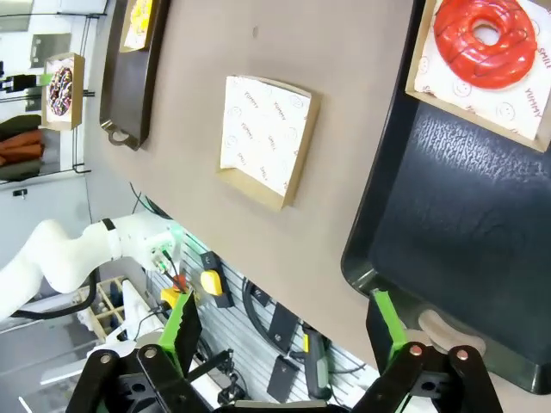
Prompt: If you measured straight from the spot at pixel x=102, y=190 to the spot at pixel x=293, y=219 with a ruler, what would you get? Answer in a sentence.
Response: Between the spot at pixel x=102, y=190 and the spot at pixel x=293, y=219, the distance is 344.9 centimetres.

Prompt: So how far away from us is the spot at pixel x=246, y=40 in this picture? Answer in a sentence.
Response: The spot at pixel x=246, y=40 appears at a camera distance of 39.0 centimetres.

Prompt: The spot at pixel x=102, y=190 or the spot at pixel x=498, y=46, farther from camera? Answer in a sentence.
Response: Of the spot at pixel x=102, y=190 and the spot at pixel x=498, y=46, the more remote from the camera is the spot at pixel x=102, y=190.

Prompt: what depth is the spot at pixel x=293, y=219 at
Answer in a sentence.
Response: The z-distance from the camera to the spot at pixel x=293, y=219 is 39.8 centimetres.

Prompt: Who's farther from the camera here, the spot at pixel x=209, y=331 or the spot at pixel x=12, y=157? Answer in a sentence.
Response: Of the spot at pixel x=209, y=331 and the spot at pixel x=12, y=157, the more remote from the camera is the spot at pixel x=12, y=157.

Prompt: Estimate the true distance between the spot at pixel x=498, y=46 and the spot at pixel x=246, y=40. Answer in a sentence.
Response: The distance from the spot at pixel x=498, y=46 to the spot at pixel x=246, y=40 is 32.4 centimetres.

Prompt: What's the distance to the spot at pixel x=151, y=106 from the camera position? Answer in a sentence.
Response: In this image, the depth of the spot at pixel x=151, y=106 is roughly 57.5 centimetres.

